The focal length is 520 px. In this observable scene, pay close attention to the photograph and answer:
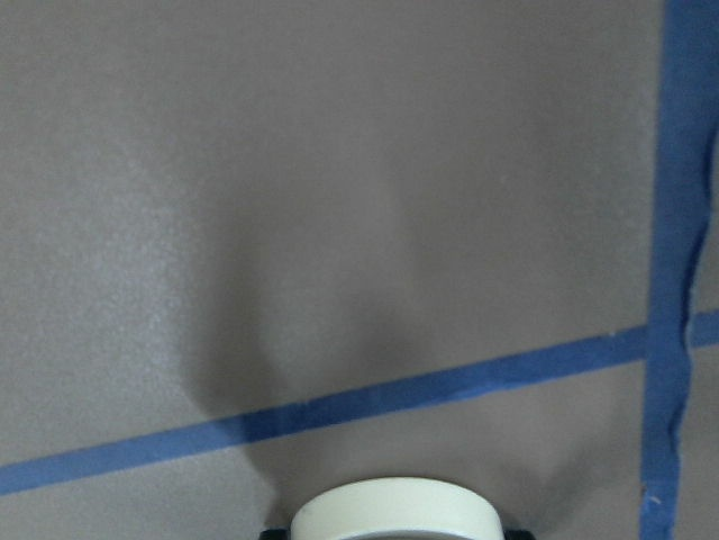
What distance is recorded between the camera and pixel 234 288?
10.2cm

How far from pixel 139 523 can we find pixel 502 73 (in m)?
0.15

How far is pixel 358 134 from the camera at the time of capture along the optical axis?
85mm

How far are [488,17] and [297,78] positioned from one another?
2.9cm

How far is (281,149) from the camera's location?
0.09m

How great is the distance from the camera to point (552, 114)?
0.08m

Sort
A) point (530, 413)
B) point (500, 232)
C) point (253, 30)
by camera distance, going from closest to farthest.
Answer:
point (253, 30), point (500, 232), point (530, 413)

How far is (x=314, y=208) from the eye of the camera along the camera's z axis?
3.66 inches

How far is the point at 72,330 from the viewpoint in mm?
108

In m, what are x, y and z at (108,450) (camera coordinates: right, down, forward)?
(-0.063, 0.044, 0.130)

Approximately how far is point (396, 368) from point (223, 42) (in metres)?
0.07

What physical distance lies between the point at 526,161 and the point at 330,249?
3.8cm

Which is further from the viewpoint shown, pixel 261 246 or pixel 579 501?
pixel 579 501

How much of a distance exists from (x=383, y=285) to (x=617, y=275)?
0.05 m

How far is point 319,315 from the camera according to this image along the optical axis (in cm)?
10.7

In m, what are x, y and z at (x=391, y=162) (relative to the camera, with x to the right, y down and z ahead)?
(0.005, -0.019, 0.088)

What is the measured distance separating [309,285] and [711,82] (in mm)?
76

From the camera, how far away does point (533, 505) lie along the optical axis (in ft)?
0.48

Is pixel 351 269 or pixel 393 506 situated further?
pixel 393 506

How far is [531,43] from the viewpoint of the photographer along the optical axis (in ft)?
0.26

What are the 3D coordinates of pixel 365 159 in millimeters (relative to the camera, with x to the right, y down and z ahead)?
(1, -19, 88)

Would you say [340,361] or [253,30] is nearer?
[253,30]

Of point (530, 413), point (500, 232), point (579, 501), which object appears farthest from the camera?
point (579, 501)
